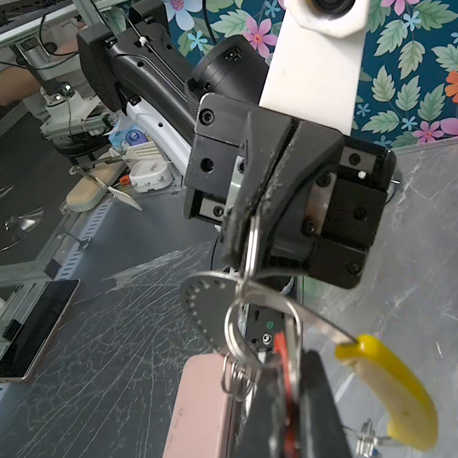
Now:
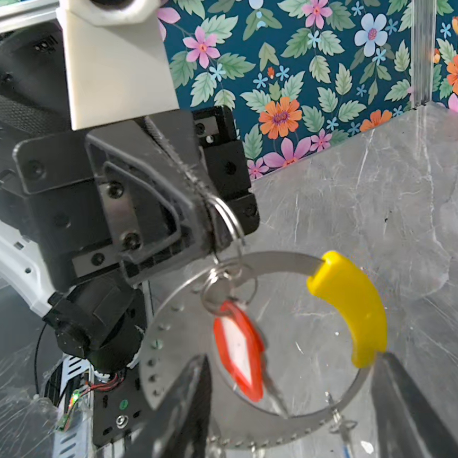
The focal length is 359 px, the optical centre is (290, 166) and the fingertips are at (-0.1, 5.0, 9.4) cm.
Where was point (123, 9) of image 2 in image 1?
[337, 20]
